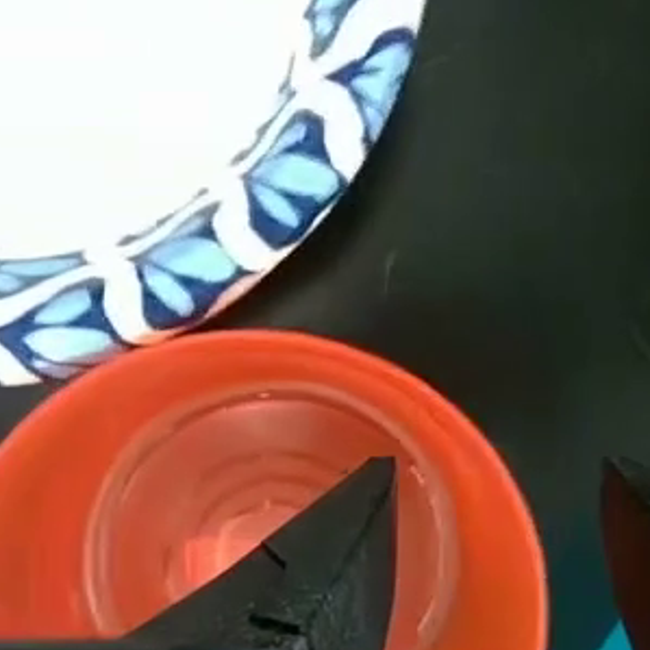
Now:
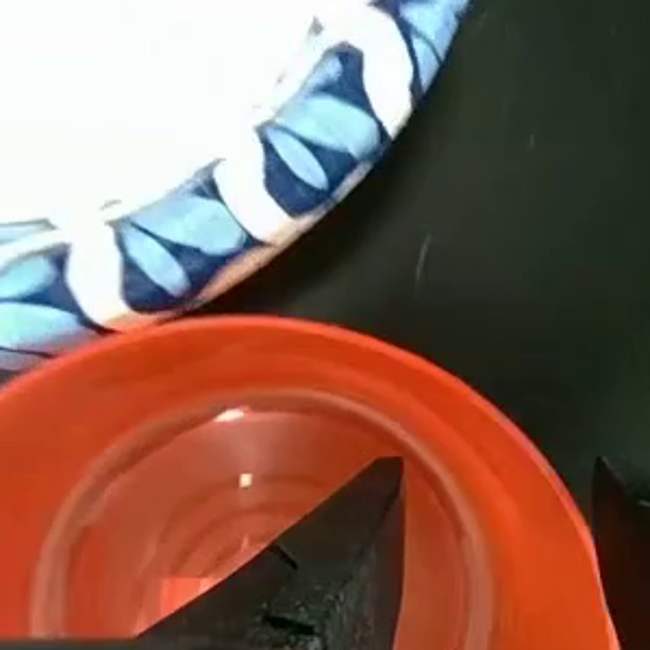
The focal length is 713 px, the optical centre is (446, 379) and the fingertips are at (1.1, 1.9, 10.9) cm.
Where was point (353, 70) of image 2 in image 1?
[315, 133]
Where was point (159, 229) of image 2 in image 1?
[169, 265]
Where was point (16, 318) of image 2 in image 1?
[65, 339]
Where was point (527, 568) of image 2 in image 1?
[485, 538]
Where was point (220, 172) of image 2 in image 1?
[215, 218]
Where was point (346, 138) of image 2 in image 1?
[313, 187]
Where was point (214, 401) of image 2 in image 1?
[222, 394]
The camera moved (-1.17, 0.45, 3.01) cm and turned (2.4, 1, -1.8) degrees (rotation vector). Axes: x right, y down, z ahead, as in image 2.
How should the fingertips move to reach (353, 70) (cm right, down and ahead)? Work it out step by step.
Match in image 1: (315, 133)
Lens distortion: small
Without the rotation = (315, 133) rotated by (-2.4, -1, 1.8) degrees = (311, 161)
Parallax in y = 161 - 70 = 91 px
Pixels from centre = 161 - 379 = -218 px
Depth = (focal length * move down - pixels from centre * move ahead) / parallax = (713 * 0.45 - (-218) * 3.01) / 91 = (320.85 - (-656.18)) / 91 = 977.03 / 91 = 10.7 cm
Right of the camera = (x - centre x) * depth / focal length = (353 - 446) * 10.7 / 713 = -1.4 cm
Down from the camera = (y - centre y) * depth / focal length = (70 - 379) * 10.7 / 713 = -4.6 cm
From the fingertips = (right, down, depth) - fingertips = (-1.4, -4.6, 10.7) - (1.1, 1.9, 10.9) = (-2.5, -6.5, -0.2) cm
Is that point where the fingertips would close? no
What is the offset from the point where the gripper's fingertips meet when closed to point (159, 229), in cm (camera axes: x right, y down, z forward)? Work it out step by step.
Match in image 1: (169, 265)
Lens distortion: small
Without the rotation = (169, 265) rotated by (-2.4, -1, 1.8) degrees = (160, 286)
Parallax in y = 286 - 229 = 57 px
Pixels from centre = 286 - 379 = -93 px
Depth = (focal length * move down - pixels from centre * move ahead) / parallax = (713 * 0.45 - (-93) * 3.01) / 57 = (320.85 - (-279.93)) / 57 = 600.78 / 57 = 10.5 cm
Right of the camera = (x - centre x) * depth / focal length = (159 - 446) * 10.5 / 713 = -4.2 cm
Down from the camera = (y - centre y) * depth / focal length = (229 - 379) * 10.5 / 713 = -2.2 cm
From the fingertips = (right, down, depth) - fingertips = (-4.2, -2.2, 10.5) - (1.1, 1.9, 10.9) = (-5.3, -4.1, -0.4) cm
Is that point where the fingertips would close? no
